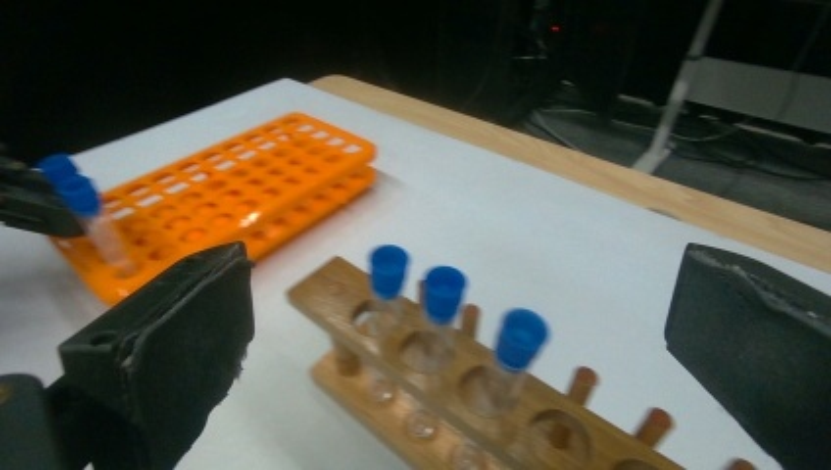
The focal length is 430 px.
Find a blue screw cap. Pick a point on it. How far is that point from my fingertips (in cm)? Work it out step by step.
Where the fingertips would meet: at (448, 259), depth ~ 11.2 cm
Blue screw cap: at (389, 259), depth ~ 17.1 cm
Forward = object depth - fingertip depth = 17.1 - 11.2 = 5.9 cm
Right of the fingertips ~ -1.9 cm
Down from the fingertips ~ 0.4 cm
Distance = sqrt(forward**2 + right**2 + down**2) = sqrt(5.9**2 + (-1.9)**2 + 0.4**2) = 6.2 cm
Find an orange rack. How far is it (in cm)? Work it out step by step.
Location: (245, 190)
Opposite edges: (76, 271), (371, 143)
Apparent span = sqrt((371 - 76)**2 + (271 - 143)**2) = 322 px
Physical span ~ 24.2 cm
Depth = focal length * physical span / apparent span = 430 * 24.2 / 322 = 32.3 cm
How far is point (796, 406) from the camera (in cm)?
6.2
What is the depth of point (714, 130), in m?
1.801
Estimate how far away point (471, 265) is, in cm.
34.3
